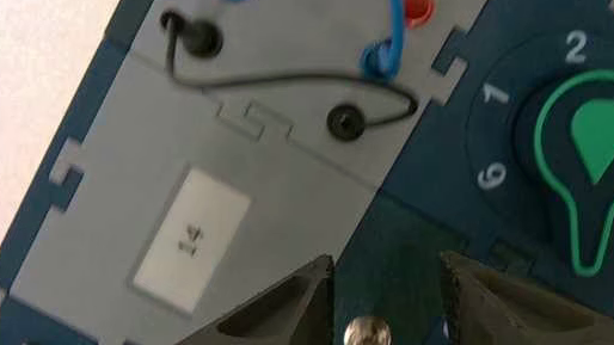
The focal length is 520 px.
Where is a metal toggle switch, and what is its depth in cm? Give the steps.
Location: (368, 339)
Endpoints: (343, 339), (392, 339)
Apparent size = 392 - 343 = 49 px
True size: about 1.8 cm
Depth = focal length * true size / apparent size = 520 * 1.8 / 49 = 19.1 cm
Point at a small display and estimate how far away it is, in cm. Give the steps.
Location: (194, 242)
Endpoints: (161, 300), (221, 183)
Apparent size = sqrt((221 - 161)^2 + (300 - 183)^2) = 131 px
True size: about 4.9 cm
Depth = focal length * true size / apparent size = 520 * 4.9 / 131 = 19.5 cm
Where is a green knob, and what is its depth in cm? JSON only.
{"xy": [600, 141], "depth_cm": 16.1}
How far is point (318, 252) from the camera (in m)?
0.19
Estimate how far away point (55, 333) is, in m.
0.19
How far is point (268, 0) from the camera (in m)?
0.18
